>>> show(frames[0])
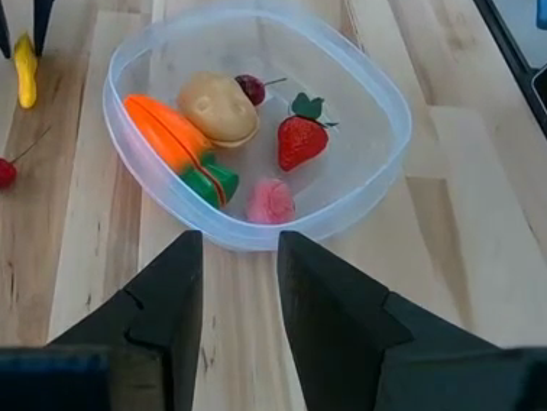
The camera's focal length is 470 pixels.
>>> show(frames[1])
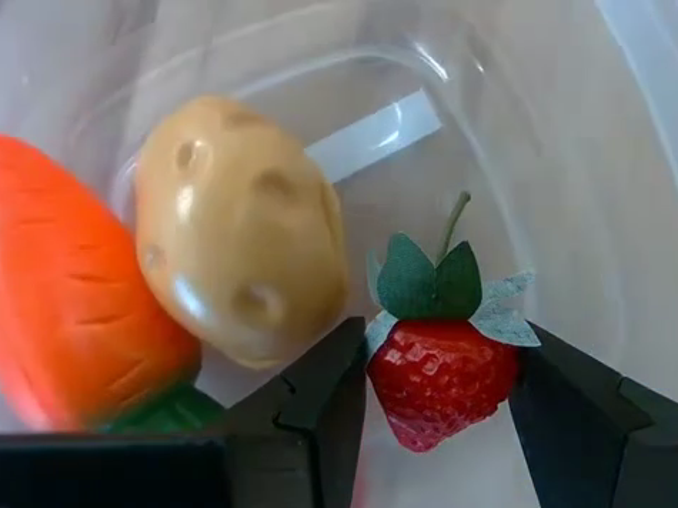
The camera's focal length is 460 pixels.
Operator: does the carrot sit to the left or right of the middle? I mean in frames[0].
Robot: left
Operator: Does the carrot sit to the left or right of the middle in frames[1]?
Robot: left
